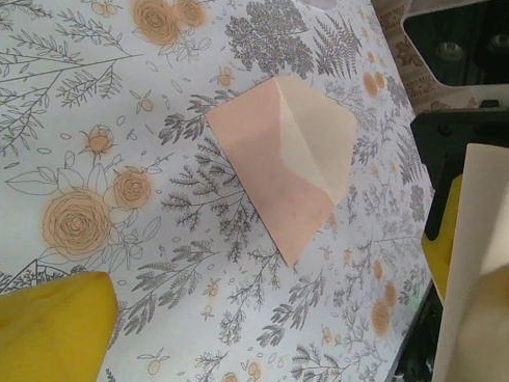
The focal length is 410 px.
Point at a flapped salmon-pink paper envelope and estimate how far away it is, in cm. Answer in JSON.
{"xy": [287, 136], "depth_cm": 42.5}
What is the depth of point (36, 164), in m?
0.23
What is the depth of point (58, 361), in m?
0.07
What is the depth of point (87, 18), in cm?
28.4
